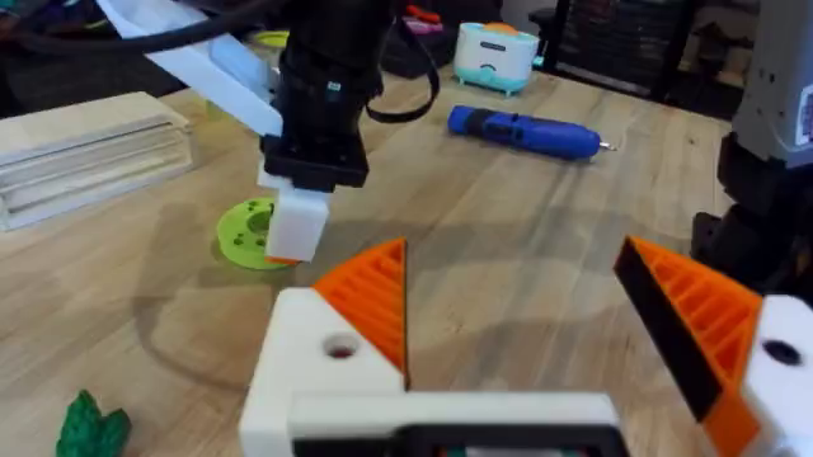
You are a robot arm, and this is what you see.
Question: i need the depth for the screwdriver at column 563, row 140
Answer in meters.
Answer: ~0.606 meters

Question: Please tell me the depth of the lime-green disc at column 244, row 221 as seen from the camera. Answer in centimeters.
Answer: ~41.8 centimeters

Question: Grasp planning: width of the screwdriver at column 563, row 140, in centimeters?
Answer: ~4.3 centimeters

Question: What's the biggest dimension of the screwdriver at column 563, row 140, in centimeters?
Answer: ~24.2 centimeters

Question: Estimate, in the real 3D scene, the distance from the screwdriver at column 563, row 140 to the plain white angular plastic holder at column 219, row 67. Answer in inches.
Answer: ~18.5 inches

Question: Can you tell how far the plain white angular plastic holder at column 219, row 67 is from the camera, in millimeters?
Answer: ~256 millimeters

